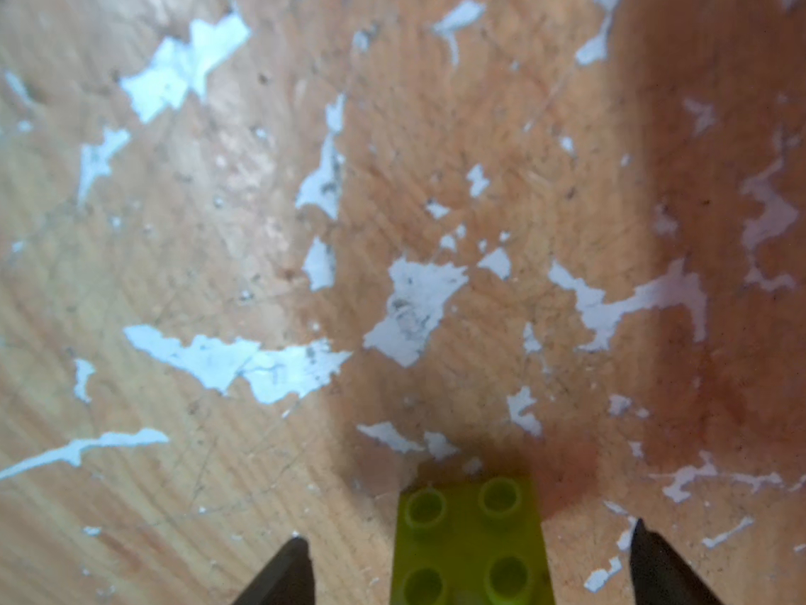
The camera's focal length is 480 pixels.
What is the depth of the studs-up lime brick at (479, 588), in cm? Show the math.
True size ≈ 3.1 cm
Opposite edges: (390, 601), (549, 578)
Apparent size = sqrt((549 - 390)^2 + (601 - 578)^2) = 161 px
Distance = focal length * true size / apparent size = 480 * 3.1 / 161 = 9.2 cm
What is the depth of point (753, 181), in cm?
8.0
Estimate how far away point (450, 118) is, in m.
0.072
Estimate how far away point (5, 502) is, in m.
0.106
